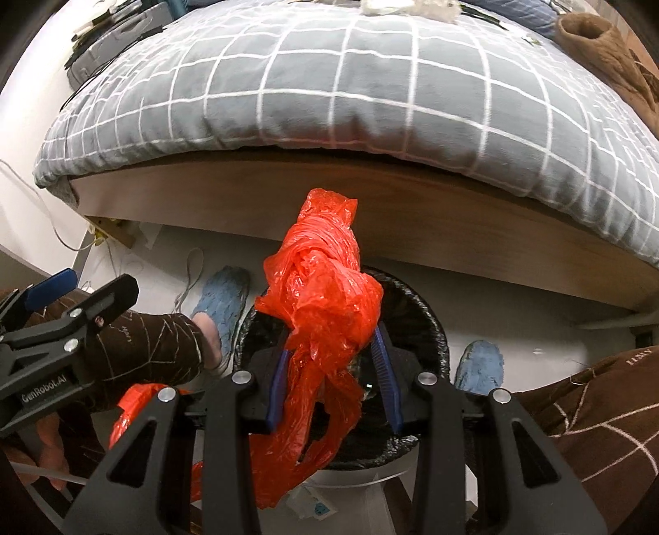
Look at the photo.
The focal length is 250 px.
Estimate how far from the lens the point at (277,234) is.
34 cm
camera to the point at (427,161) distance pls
15 cm
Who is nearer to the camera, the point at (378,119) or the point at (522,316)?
the point at (378,119)
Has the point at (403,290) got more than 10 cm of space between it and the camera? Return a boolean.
true
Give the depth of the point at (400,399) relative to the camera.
7 cm
